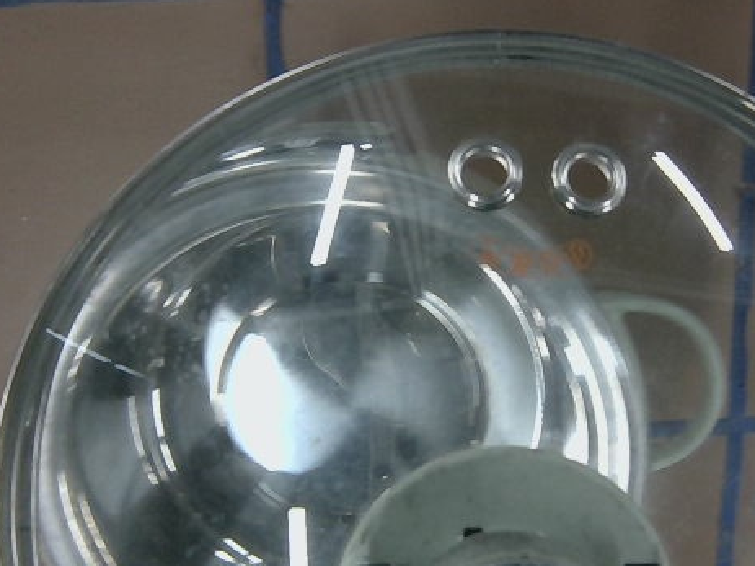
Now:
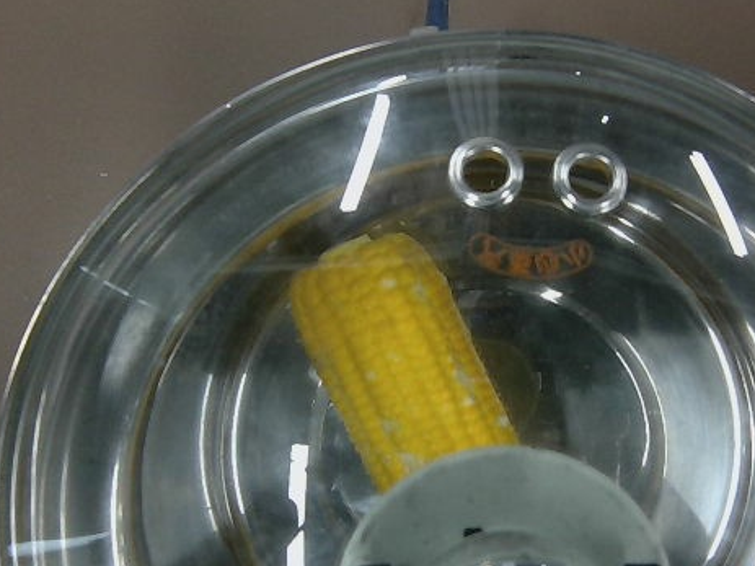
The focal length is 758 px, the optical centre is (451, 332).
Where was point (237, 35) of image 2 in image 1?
out of view
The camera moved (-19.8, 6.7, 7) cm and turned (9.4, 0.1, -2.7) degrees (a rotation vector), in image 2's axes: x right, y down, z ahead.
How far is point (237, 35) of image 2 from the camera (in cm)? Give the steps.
Match in image 1: out of view, so can't triangulate
Depth by eye ≈ 31.0 cm
